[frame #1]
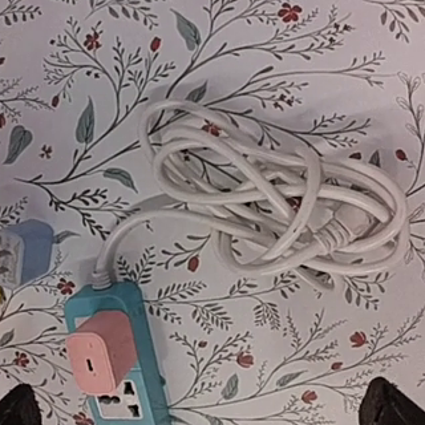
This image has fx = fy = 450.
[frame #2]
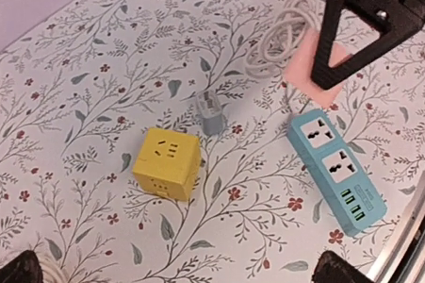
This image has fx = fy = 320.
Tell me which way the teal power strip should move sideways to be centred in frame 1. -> Right
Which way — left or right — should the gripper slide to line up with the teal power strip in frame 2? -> Right
